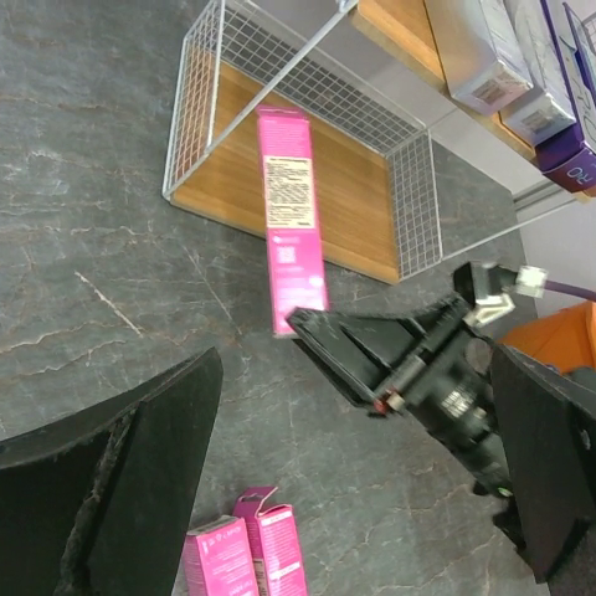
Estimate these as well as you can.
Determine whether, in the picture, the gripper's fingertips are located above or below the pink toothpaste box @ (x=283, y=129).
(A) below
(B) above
A
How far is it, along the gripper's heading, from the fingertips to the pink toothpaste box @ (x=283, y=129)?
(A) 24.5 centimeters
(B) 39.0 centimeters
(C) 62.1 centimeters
A
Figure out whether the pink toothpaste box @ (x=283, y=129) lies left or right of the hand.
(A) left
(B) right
A
